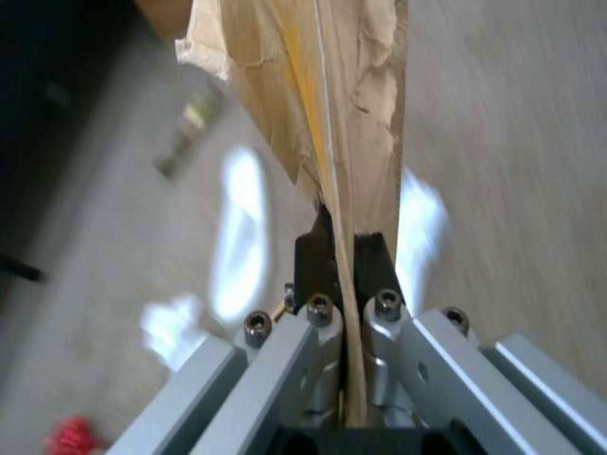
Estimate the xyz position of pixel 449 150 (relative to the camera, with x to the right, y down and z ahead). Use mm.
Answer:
(214, -85, 450)

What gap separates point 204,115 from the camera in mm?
712

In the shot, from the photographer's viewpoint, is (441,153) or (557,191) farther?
(441,153)

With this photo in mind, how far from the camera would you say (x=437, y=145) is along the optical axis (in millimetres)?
461

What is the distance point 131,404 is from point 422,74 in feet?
2.114

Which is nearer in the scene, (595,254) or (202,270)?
(595,254)

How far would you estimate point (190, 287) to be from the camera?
1.796 ft

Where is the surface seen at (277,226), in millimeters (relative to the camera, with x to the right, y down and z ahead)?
(-46, -1, 522)

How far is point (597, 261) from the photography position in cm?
33.4

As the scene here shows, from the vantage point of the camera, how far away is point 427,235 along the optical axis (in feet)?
1.293

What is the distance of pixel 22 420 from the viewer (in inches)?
23.28

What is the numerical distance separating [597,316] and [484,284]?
0.339 ft

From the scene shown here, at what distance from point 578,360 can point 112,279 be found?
760mm

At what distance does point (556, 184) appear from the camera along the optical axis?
0.378 meters

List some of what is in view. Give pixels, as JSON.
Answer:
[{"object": "torn tan paper bag", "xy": [323, 88]}]

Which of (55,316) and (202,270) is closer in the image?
(202,270)

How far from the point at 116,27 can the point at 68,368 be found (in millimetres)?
1003

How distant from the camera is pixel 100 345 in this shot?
1.923ft
